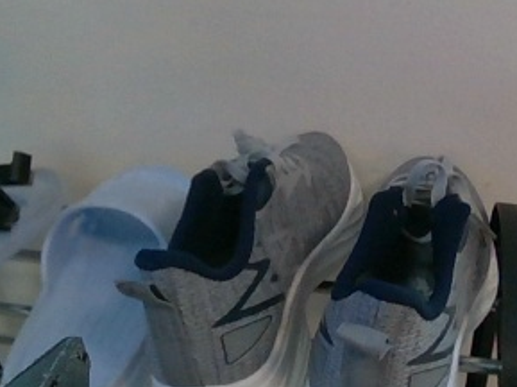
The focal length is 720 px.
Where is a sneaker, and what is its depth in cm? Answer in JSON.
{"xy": [383, 359], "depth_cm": 32.1}
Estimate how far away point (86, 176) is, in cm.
58.6
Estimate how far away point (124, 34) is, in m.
0.517
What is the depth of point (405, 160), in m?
0.533
